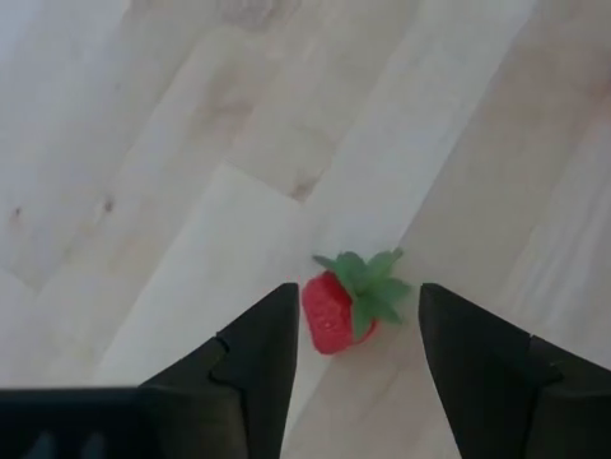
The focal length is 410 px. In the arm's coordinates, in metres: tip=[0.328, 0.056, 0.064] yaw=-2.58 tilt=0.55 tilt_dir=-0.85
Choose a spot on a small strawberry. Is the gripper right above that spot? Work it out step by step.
Small strawberry: pixel (350, 297)
Going straight down, the gripper lands at: (363, 307)
Offset right in the picture ≈ -0.005 m
Offset up in the picture ≈ 0.003 m
Picture right, in the arm's axes = (cos(yaw), sin(yaw)) = (cos(-2.58), sin(-2.58)) = (-0.846, -0.533)
Picture up, in the arm's axes = (-sin(yaw), cos(yaw)) = (0.533, -0.846)
Move = offset right × picture right + offset up × picture up = -0.005 × (-0.846, -0.533) + 0.003 × (0.533, -0.846) = (0.006, 0.000) m
Target = tip + move = (0.328, 0.056) + (0.006, 0.000) = (0.334, 0.056) m
Distance to move = √(0.006² + 0.000²) = 0.006 m
Lined up (within 0.02 m)? 0.006 < 0.02, so yes
